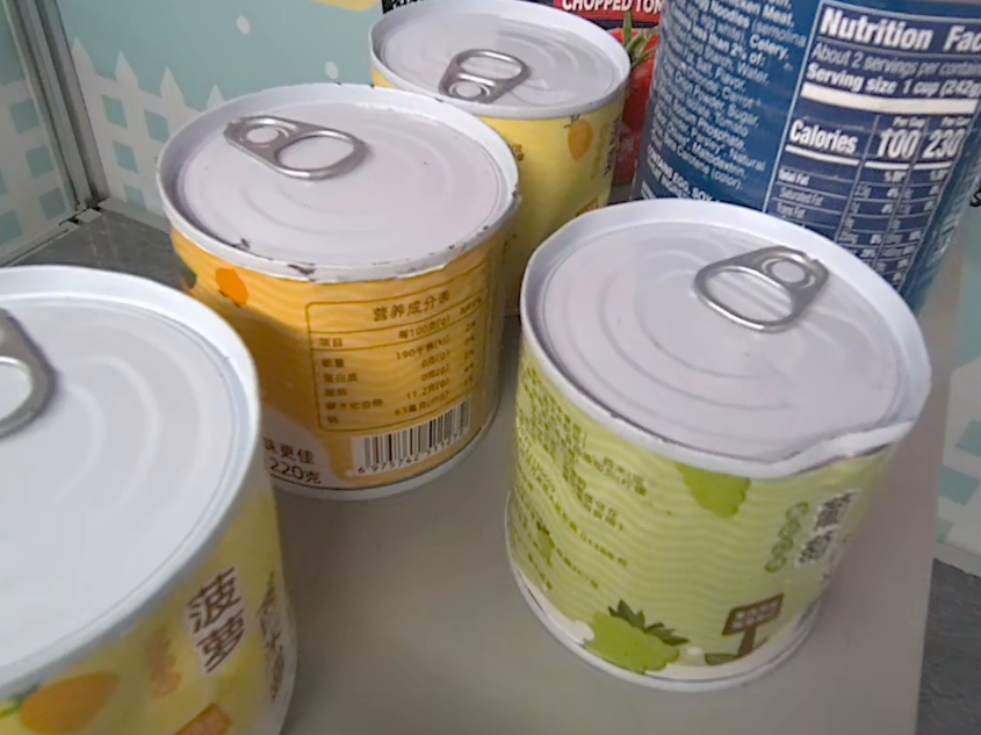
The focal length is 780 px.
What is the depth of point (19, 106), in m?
0.828
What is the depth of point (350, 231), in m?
0.156
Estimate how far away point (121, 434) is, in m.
0.111
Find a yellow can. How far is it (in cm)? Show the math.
Pixel: (338, 195)
Endpoints: (295, 86), (449, 464)
Apparent span = √((449 − 295)² + (464 − 86)²) = 408 px
True span ≈ 9.4 cm
Distance from the camera = focal length × true span / apparent span = 780 × 9.4 / 408 = 18.0 cm
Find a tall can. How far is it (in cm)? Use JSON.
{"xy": [865, 1], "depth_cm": 14.2}
